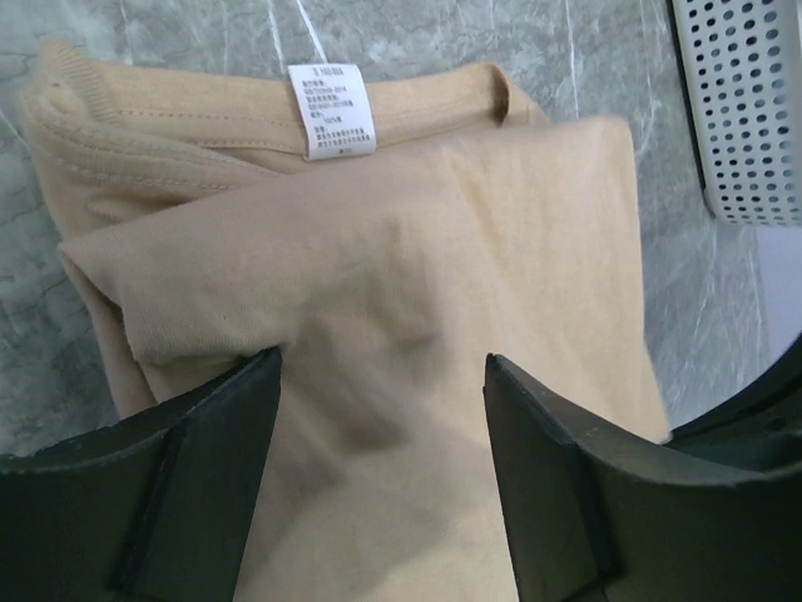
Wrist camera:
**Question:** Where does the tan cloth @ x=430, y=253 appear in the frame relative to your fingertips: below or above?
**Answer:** Above

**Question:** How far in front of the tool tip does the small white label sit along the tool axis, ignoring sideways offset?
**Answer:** 79 millimeters

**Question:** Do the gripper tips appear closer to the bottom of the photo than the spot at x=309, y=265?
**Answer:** Yes

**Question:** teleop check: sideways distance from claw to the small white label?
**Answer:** Left by 19 millimeters

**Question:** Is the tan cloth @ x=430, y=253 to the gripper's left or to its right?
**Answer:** Right

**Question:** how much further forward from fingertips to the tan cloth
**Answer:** 34 millimeters

